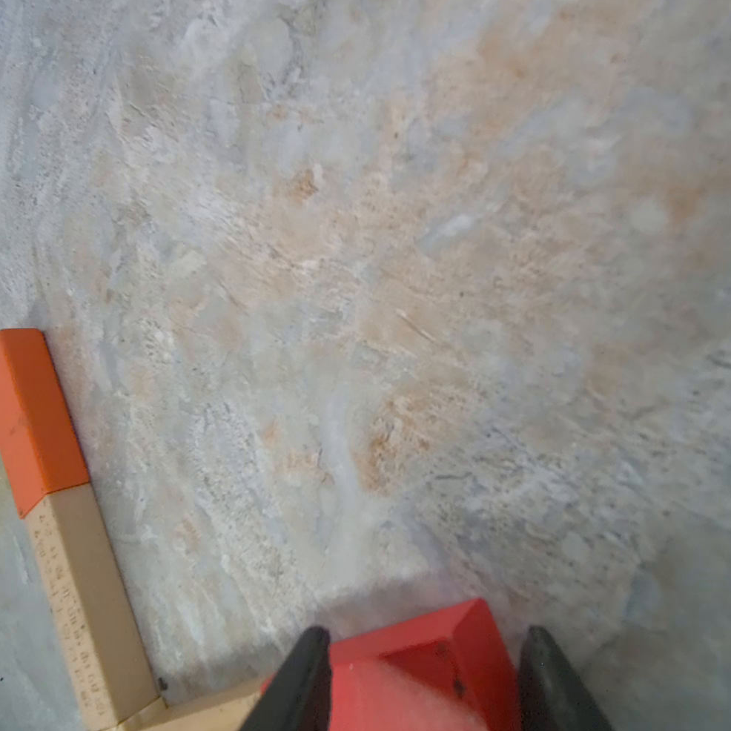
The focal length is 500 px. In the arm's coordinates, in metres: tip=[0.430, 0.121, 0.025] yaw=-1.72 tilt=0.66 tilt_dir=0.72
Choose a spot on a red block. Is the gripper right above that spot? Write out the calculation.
Red block: pixel (412, 704)
Where the gripper would land: (433, 656)
Gap right in the picture ≈ -0.003 m
Gap up in the picture ≈ -0.009 m
Picture right, in the arm's axes = (cos(yaw), sin(yaw)) = (cos(-1.72), sin(-1.72)) = (-0.149, -0.989)
Picture up, in the arm's axes = (-sin(yaw), cos(yaw)) = (0.989, -0.149)
Move = gap right * picture right + gap up * picture up = -0.003 * (-0.149, -0.989) + (-0.009) * (0.989, -0.149) = (-0.008, 0.004) m
Goal = tip + move = (0.430, 0.121) + (-0.008, 0.004) = (0.422, 0.125) m
Distance to move = sqrt((-0.008)^2 + 0.004^2) = 0.009 m
Lined up (within 0.02 m)? 0.009 < 0.02, so yes
